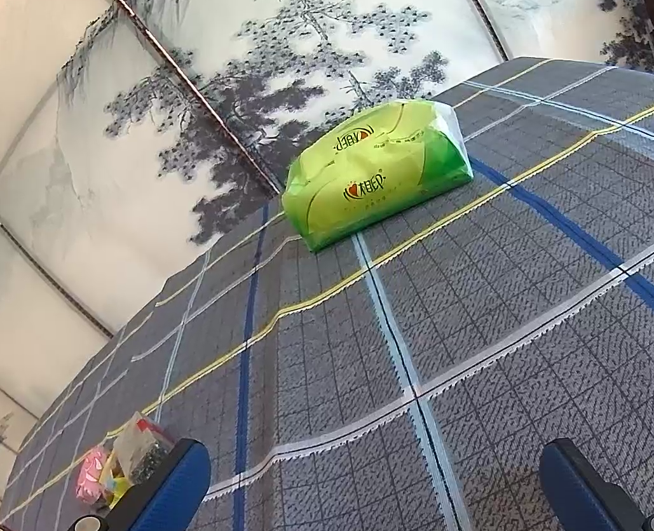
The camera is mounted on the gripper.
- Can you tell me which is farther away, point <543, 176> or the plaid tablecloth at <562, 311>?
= point <543, 176>
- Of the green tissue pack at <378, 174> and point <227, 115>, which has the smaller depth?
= green tissue pack at <378, 174>
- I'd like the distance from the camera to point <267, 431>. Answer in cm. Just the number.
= 18.7
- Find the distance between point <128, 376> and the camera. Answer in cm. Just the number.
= 40.2
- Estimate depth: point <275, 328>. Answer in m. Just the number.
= 0.256
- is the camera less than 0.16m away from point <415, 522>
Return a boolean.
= true
